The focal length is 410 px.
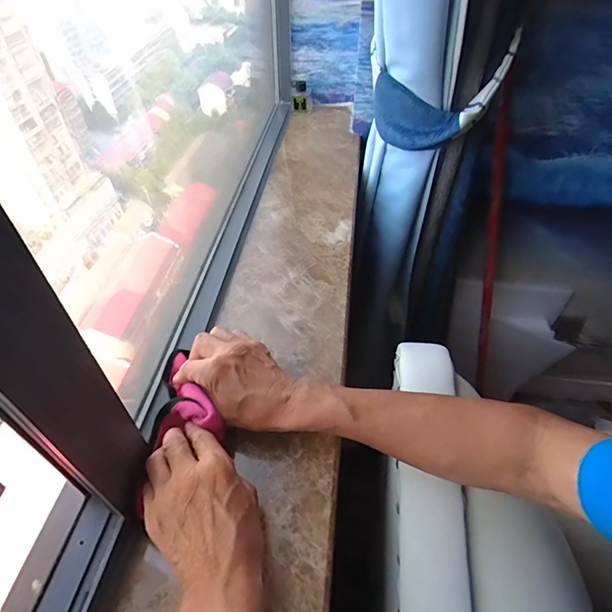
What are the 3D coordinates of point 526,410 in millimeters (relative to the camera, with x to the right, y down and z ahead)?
(180, 86, 336)

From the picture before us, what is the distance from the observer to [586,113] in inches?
26.18

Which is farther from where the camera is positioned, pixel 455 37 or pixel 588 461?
pixel 455 37

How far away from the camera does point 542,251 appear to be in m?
0.900

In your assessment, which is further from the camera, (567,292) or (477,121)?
(567,292)

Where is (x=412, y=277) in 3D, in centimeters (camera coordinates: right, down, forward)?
(21.3, -5.8, 82.1)

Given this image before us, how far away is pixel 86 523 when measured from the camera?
340mm

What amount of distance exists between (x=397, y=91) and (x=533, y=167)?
0.344 meters

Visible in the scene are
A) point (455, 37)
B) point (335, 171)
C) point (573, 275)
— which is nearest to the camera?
point (455, 37)

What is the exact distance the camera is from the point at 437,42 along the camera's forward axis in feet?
1.600

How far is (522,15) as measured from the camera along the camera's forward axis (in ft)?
1.467

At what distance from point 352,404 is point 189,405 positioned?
0.148 m

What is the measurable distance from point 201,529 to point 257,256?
368 millimetres

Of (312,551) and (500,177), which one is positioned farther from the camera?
(500,177)

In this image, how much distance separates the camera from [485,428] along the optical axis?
1.092 ft

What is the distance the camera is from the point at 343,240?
59.4 centimetres

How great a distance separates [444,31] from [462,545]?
1.770 feet

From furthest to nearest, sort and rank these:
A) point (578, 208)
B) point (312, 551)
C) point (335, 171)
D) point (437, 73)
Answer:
point (578, 208) > point (335, 171) > point (437, 73) > point (312, 551)

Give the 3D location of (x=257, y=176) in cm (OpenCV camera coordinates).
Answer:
(-8.1, -21.9, 69.3)

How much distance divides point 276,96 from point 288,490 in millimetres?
784

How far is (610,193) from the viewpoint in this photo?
2.564 feet

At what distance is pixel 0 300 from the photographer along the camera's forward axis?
0.197 m

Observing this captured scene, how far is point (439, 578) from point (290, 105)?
0.835 m
